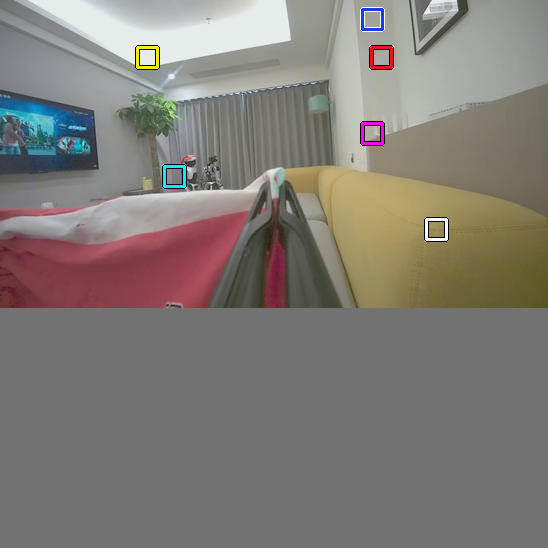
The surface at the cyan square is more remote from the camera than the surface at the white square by 363 cm.
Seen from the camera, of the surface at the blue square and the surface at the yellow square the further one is the surface at the yellow square.
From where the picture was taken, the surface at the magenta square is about 160 cm away.
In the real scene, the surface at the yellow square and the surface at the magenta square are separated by 309 cm, point to point.
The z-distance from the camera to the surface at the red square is 158 cm.
